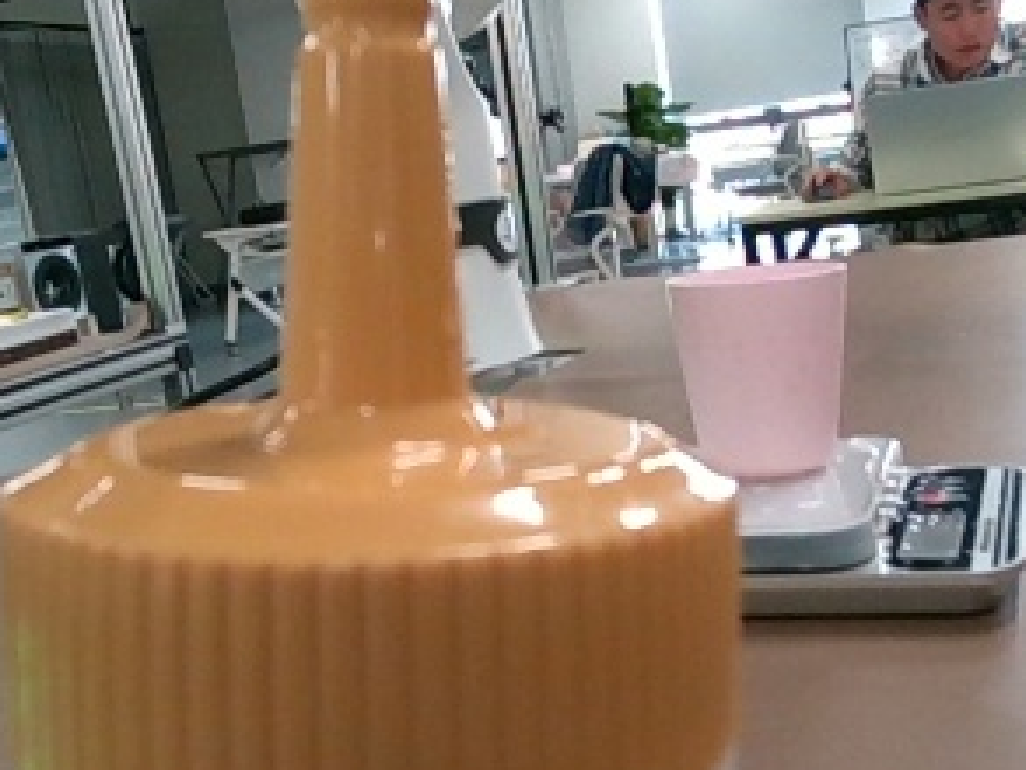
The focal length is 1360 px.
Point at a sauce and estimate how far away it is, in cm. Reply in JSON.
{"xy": [369, 743], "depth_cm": 7.2}
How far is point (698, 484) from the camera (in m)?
0.088
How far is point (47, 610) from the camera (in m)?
0.078
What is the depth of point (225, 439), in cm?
9.0
